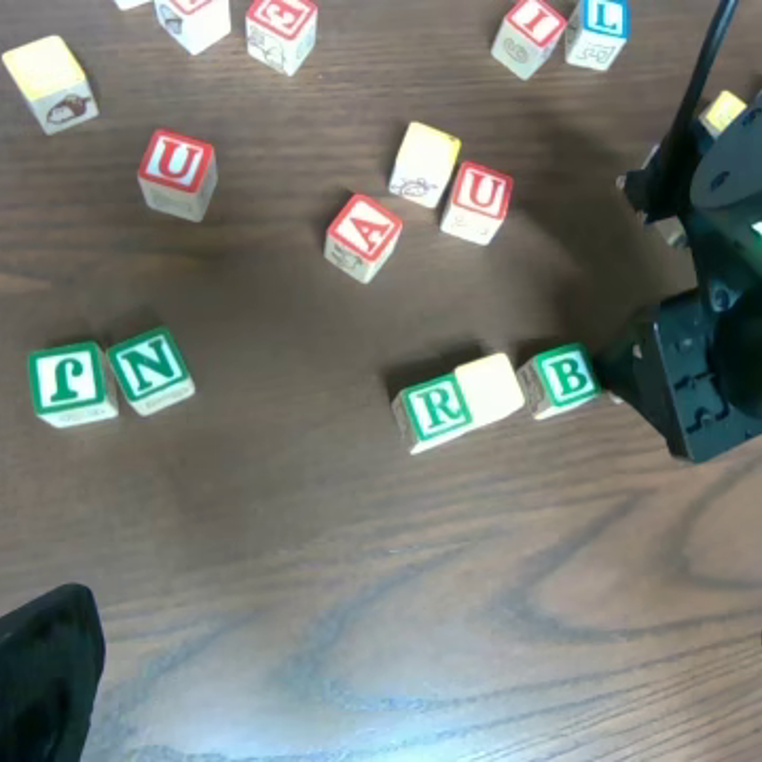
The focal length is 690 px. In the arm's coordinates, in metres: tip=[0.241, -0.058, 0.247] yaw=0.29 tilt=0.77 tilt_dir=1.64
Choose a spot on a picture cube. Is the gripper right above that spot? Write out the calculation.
Picture cube: at (176, 176)
Where the gripper would land: (311, 596)
Offset right in the image ≈ -0.080 m
Offset up in the image ≈ 0.199 m
Image right, in the arm's axes = (cos(yaw), sin(yaw)) = (cos(0.29), sin(0.29)) = (0.958, 0.286)
Image up, in the arm's axes = (-sin(yaw), cos(yaw)) = (-0.286, 0.958)
Move = offset right · image right + offset up · image up = -0.080 · (0.958, 0.286) + 0.199 · (-0.286, 0.958) = (-0.134, 0.168) m
Target = tip + move = (0.241, -0.058) + (-0.134, 0.168) = (0.107, 0.110) m
Distance to move = √((-0.134)² + 0.168²) = 0.215 m
Lined up (within 0.02 m)? 0.215 ≥ 0.02, so no
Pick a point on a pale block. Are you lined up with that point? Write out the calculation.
Pale block: at (430, 149)
Where the gripper would land: (311, 596)
Offset right in the image ≈ 0.048 m
Offset up in the image ≈ 0.235 m
Image right, in the arm's axes = (cos(yaw), sin(yaw)) = (cos(0.29), sin(0.29)) = (0.958, 0.286)
Image up, in the arm's axes = (-sin(yaw), cos(yaw)) = (-0.286, 0.958)
Move = offset right · image right + offset up · image up = 0.048 · (0.958, 0.286) + 0.235 · (-0.286, 0.958) = (-0.021, 0.239) m
Target = tip + move = (0.241, -0.058) + (-0.021, 0.239) = (0.220, 0.181) m
Distance to move = √((-0.021)² + 0.239²) = 0.240 m
Lined up (within 0.02 m)? 0.240 ≥ 0.02, so no
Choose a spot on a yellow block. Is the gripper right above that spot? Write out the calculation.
Yellow block: at (45, 66)
Where the gripper would land: (311, 596)
Offset right in the image ≈ -0.150 m
Offset up in the image ≈ 0.252 m
Image right, in the arm's axes = (cos(yaw), sin(yaw)) = (cos(0.29), sin(0.29)) = (0.958, 0.286)
Image up, in the arm's axes = (-sin(yaw), cos(yaw)) = (-0.286, 0.958)
Move = offset right · image right + offset up · image up = -0.150 · (0.958, 0.286) + 0.252 · (-0.286, 0.958) = (-0.216, 0.199) m
Target = tip + move = (0.241, -0.058) + (-0.216, 0.199) = (0.025, 0.141) m
Distance to move = √((-0.216)² + 0.199²) = 0.294 m
Lined up (within 0.02 m)? 0.294 ≥ 0.02, so no
